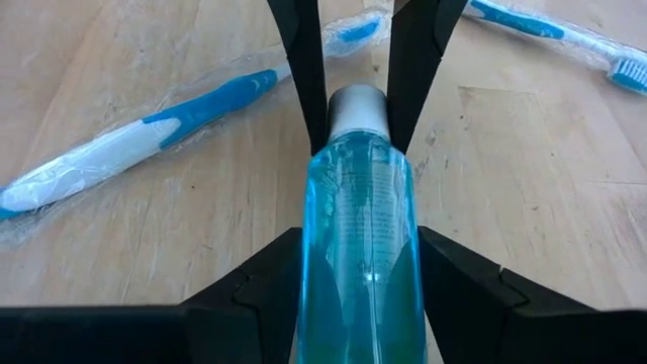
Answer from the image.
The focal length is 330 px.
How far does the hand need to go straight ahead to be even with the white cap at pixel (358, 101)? Something like 1.7 centimeters.
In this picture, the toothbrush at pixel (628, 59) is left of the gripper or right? My answer: right.
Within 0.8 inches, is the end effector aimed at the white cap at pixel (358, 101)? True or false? False
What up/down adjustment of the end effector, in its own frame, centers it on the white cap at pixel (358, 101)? Move 4.3 centimeters up.
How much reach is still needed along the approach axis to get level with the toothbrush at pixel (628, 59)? It's 11.1 centimeters.
